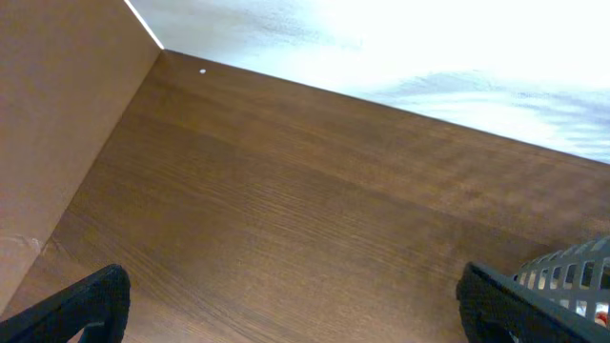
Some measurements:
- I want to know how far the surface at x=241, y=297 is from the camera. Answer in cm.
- 46cm
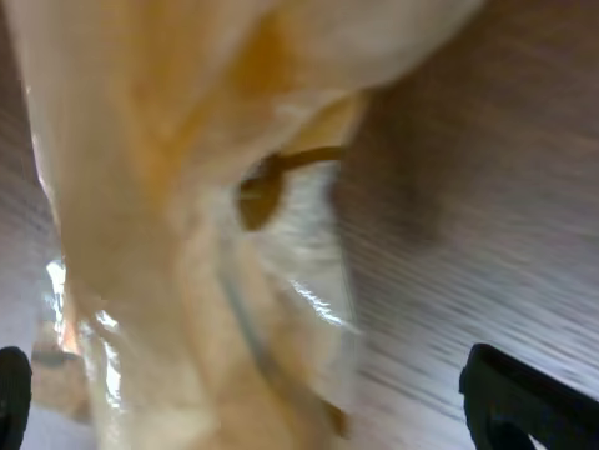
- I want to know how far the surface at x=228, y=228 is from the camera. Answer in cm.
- 12cm
